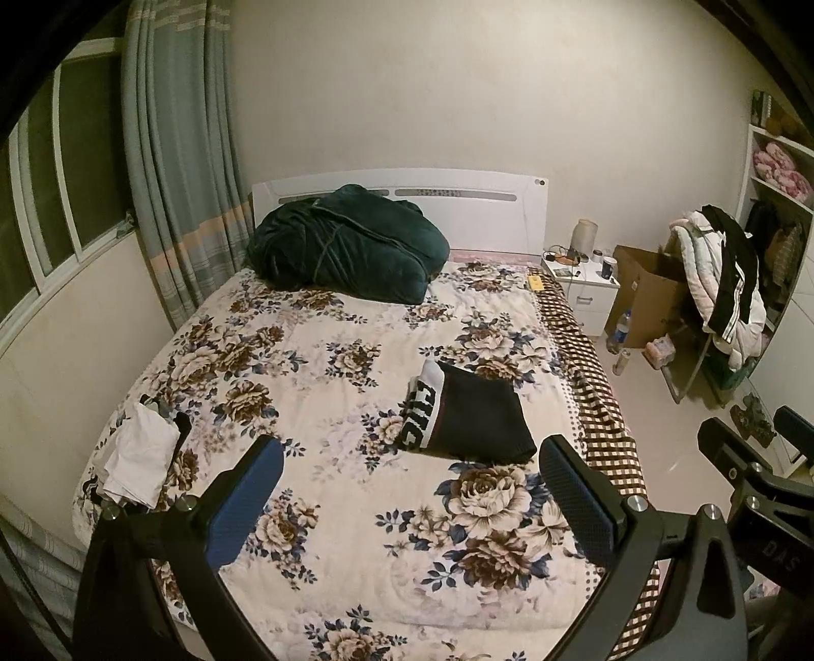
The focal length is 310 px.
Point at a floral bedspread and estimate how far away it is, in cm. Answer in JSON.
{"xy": [331, 366], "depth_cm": 99.6}
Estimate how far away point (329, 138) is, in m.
1.516
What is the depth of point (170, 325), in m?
1.327
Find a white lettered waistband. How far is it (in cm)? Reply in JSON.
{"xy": [426, 404], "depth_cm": 76.5}
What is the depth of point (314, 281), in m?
1.337
